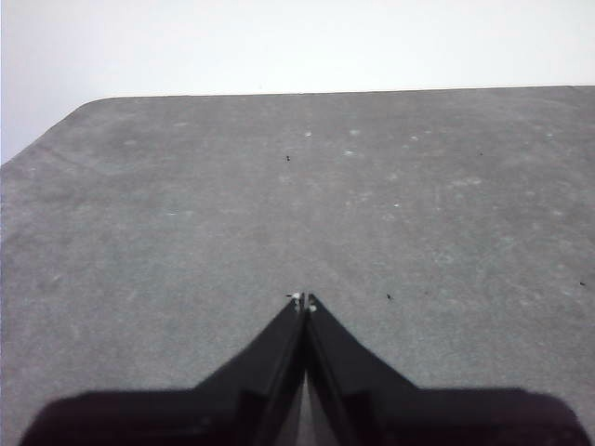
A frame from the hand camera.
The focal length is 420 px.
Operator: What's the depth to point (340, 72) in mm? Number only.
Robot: 743
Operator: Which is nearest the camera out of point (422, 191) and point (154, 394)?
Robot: point (154, 394)
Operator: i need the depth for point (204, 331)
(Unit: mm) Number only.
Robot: 285
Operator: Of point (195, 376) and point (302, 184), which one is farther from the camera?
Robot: point (302, 184)
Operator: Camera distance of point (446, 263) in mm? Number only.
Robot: 341
